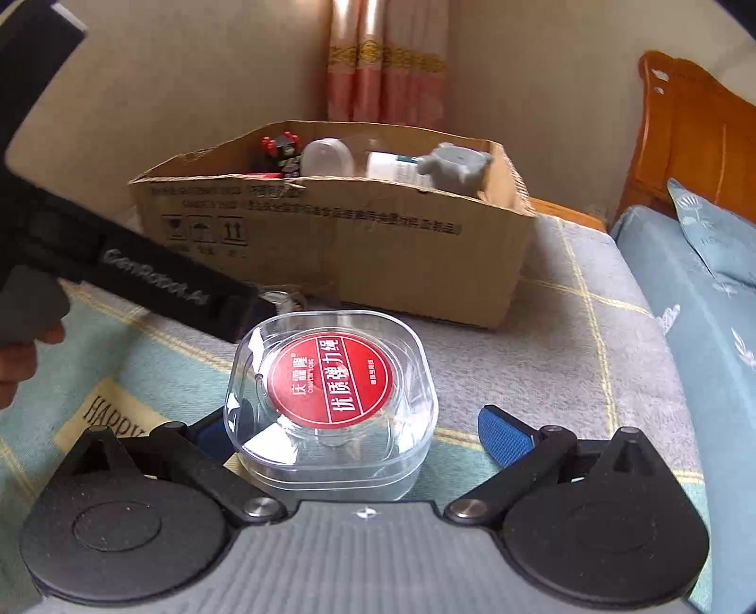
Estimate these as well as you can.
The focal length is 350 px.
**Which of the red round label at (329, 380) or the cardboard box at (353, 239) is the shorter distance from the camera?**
the red round label

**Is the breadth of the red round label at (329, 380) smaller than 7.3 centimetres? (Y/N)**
Y

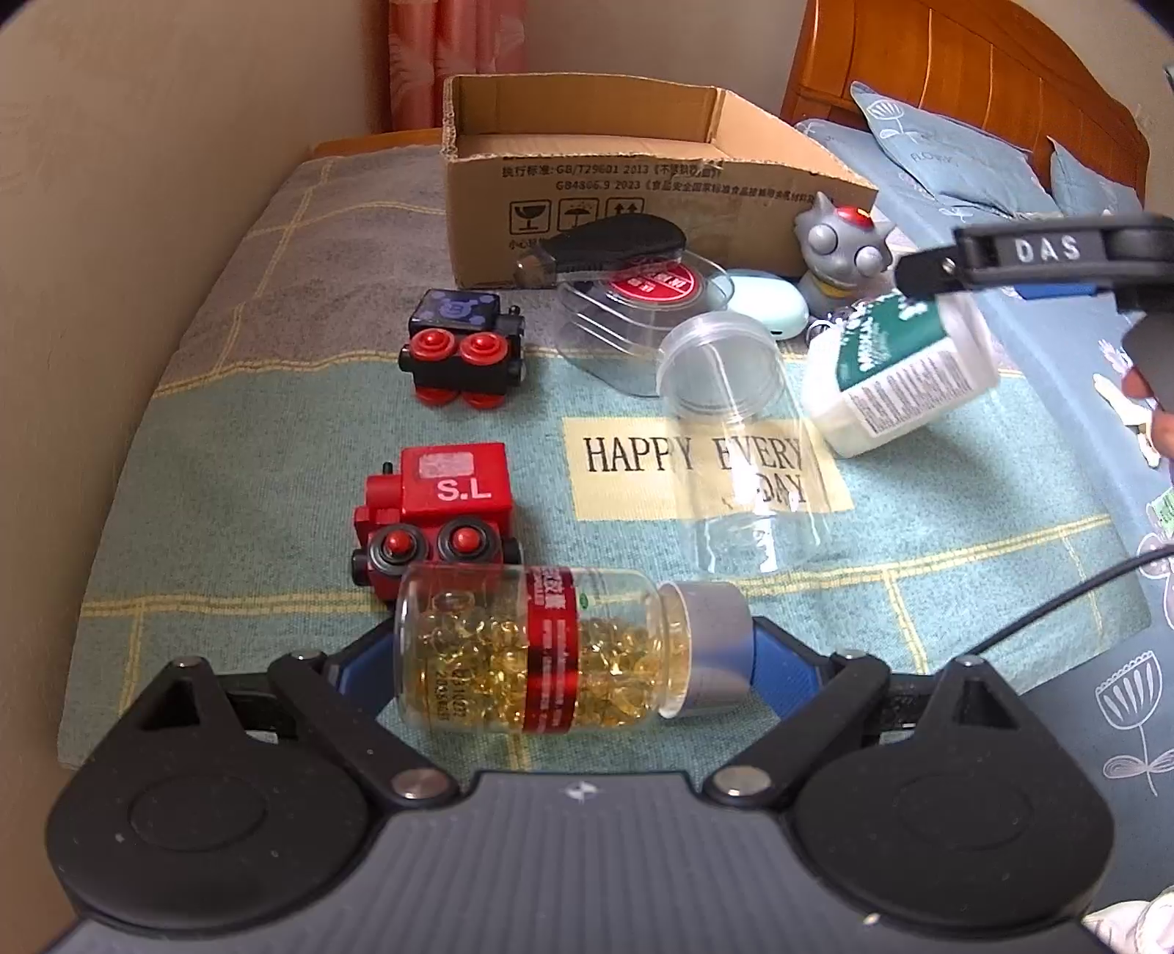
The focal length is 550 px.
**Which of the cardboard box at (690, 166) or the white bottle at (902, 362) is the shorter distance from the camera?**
the white bottle

